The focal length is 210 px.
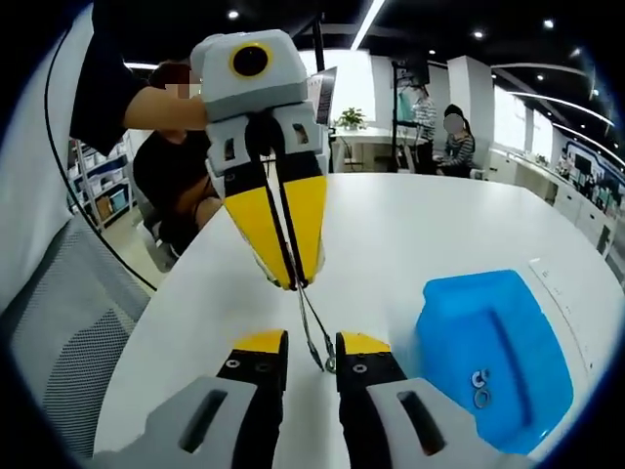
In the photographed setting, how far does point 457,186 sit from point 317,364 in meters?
0.598

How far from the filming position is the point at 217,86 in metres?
0.101

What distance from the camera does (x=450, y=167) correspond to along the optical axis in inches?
58.96

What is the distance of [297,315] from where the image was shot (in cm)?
19.1

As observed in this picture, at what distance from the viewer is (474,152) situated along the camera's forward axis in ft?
4.446

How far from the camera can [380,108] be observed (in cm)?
335.8

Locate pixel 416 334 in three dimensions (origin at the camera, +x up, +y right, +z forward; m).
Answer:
(-0.088, 0.094, 0.157)

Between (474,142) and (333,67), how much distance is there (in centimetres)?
163.6

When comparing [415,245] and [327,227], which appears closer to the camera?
[415,245]

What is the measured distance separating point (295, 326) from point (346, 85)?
431.5cm

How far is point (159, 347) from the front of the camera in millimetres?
147

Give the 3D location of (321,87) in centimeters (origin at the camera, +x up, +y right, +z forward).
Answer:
(53.8, 2.9, 59.2)

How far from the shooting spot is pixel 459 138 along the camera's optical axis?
139.9cm

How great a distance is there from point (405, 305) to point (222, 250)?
26.0 centimetres

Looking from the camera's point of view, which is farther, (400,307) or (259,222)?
(400,307)

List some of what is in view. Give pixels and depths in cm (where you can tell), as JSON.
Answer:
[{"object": "tweezers", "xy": [311, 327]}, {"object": "blue container", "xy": [459, 304], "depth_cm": 15.1}, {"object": "white table", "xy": [410, 225], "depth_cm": 31.8}]

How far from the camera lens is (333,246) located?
283 mm

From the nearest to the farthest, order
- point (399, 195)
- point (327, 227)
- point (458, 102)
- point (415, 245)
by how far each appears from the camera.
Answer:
point (415, 245) < point (327, 227) < point (399, 195) < point (458, 102)
